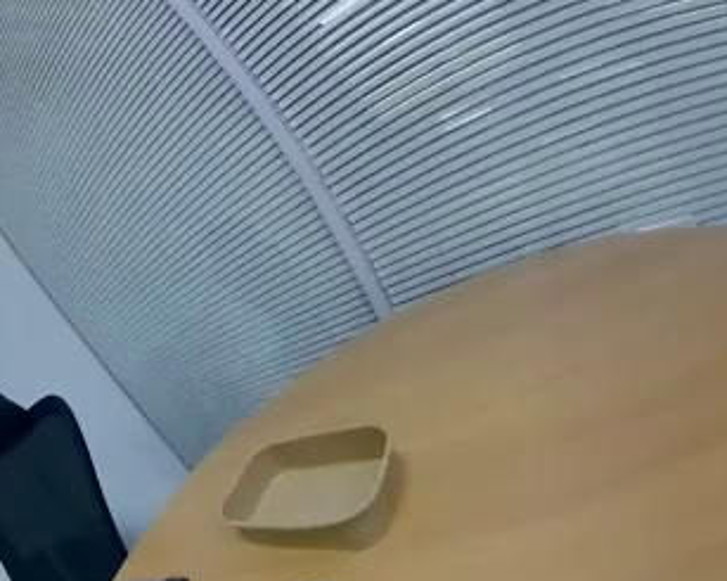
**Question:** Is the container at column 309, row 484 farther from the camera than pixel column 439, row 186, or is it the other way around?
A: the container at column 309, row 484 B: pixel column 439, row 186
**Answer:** B

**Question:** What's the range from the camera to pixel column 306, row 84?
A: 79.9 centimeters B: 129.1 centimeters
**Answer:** A

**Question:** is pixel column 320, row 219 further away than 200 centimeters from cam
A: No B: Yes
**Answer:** A

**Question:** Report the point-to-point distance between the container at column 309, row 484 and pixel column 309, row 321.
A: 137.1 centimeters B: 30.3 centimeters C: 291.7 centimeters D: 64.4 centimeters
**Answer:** D

